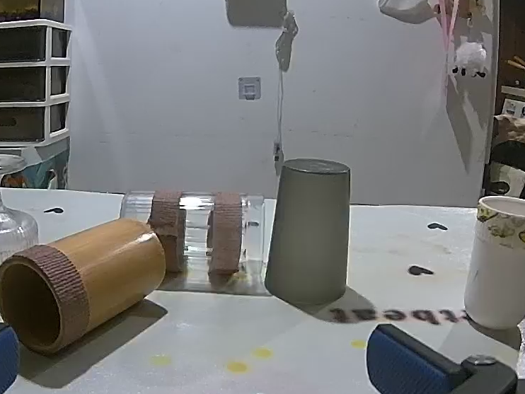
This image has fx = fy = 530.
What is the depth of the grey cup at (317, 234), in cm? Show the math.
Actual size ≈ 6.7 cm
Edges: (271, 231), (348, 237)
Size in pixels = √((348 − 271)² + (237 − 231)²) = 77 px
Depth = focal length × actual size / size in pixels = 530 × 6.7 / 77 = 46.1 cm
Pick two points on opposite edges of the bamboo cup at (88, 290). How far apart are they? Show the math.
Actual size ≈ 6.8 cm
Edges: (56, 240), (108, 321)
Size in pixels = √((108 − 56)² + (321 − 240)²) = 96 px
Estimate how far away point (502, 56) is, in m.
3.002
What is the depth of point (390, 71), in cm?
124.0
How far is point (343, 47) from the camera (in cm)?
124.0
